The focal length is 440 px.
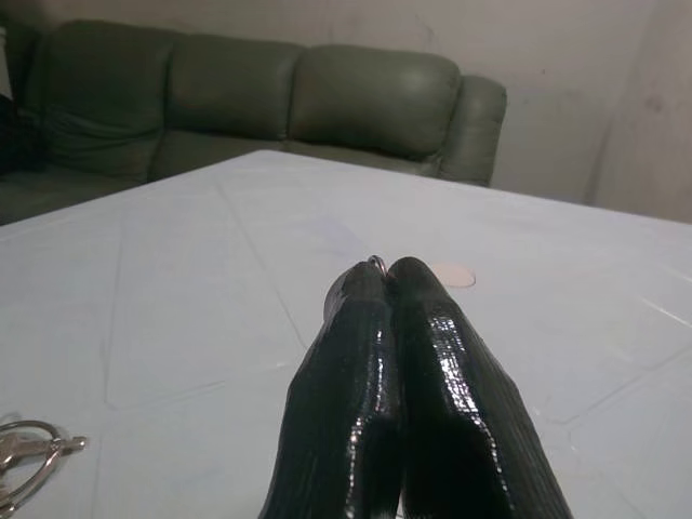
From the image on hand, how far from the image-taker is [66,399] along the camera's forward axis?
200mm

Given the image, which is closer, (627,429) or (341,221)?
(627,429)

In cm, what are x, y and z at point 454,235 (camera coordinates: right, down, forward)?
(12.0, -2.2, 48.2)

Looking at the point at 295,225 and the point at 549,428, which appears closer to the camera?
the point at 549,428

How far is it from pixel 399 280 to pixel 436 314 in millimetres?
17

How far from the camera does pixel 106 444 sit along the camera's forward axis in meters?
0.180

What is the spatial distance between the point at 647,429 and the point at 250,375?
215 mm

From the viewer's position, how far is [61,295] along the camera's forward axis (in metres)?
0.279

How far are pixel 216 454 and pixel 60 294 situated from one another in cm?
17.3

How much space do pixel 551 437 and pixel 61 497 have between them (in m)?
0.217

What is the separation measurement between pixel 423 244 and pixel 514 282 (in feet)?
0.316

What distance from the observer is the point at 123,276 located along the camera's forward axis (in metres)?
0.312

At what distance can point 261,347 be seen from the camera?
0.255m

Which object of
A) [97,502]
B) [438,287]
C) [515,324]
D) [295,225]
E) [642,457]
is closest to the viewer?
[438,287]

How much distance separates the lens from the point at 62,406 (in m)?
0.197

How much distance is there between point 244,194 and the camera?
1.727ft

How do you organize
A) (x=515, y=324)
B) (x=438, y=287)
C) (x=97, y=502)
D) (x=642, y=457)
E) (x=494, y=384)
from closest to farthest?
(x=494, y=384), (x=438, y=287), (x=97, y=502), (x=642, y=457), (x=515, y=324)

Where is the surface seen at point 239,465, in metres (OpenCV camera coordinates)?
(-0.044, 0.087, 0.180)

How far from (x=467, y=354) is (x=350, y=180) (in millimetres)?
660

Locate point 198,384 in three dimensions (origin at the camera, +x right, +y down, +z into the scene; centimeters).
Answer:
(-7.5, 6.6, 22.1)

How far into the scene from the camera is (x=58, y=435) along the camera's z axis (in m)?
0.181

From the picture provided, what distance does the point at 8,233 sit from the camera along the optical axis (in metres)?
0.355
